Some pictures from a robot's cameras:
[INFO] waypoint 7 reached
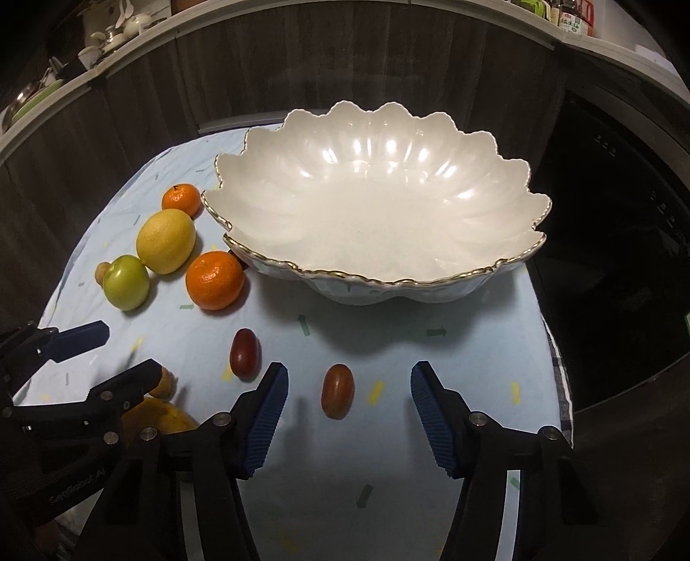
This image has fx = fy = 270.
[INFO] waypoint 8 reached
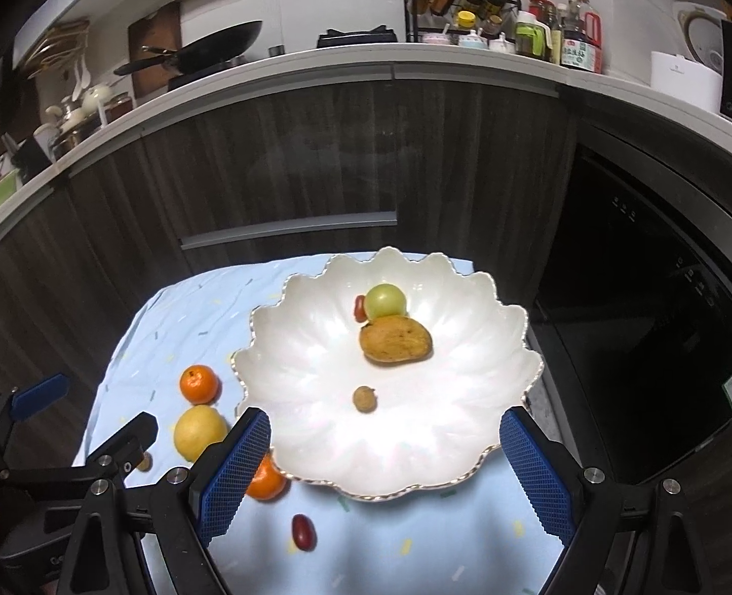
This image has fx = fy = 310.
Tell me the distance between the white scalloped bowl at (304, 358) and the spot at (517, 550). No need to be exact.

29 cm

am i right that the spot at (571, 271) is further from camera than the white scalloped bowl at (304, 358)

yes

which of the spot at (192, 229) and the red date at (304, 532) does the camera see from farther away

the spot at (192, 229)

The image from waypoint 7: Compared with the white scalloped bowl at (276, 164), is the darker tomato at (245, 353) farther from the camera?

no

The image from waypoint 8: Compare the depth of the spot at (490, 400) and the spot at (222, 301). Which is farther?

the spot at (222, 301)

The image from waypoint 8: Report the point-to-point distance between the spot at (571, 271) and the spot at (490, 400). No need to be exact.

54 cm

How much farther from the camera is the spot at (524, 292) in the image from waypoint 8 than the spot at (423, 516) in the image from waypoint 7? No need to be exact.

76 cm

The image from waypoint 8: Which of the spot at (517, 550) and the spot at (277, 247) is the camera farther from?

the spot at (277, 247)

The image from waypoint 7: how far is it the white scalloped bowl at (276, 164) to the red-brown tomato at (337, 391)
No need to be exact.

23 cm

